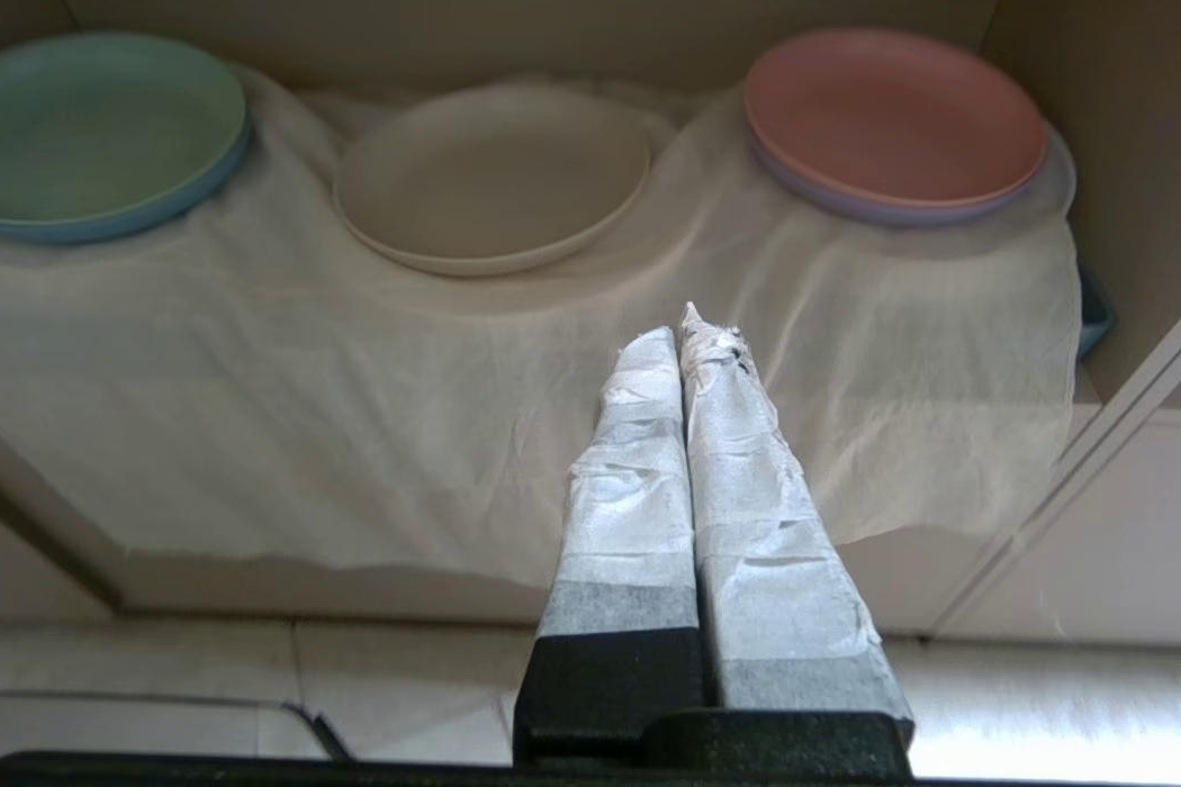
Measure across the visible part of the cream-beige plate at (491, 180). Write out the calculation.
Actual span ≈ 21.8 cm
Endpoints: (339, 213), (664, 144)
Span in the image = √((664 − 339)² + (213 − 144)²) = 332 px
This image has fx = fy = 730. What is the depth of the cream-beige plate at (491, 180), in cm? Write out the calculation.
Distance from the camera = focal length × actual span ÷ span in the image = 730 × 21.8 ÷ 332 = 47.9 cm
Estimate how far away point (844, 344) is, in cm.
43.7
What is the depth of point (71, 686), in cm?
72.8
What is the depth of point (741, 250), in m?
0.437
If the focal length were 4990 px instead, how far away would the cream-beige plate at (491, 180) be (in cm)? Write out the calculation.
Distance from the camera = focal length × actual span ÷ span in the image = 4990 × 21.8 ÷ 332 = 327.7 cm
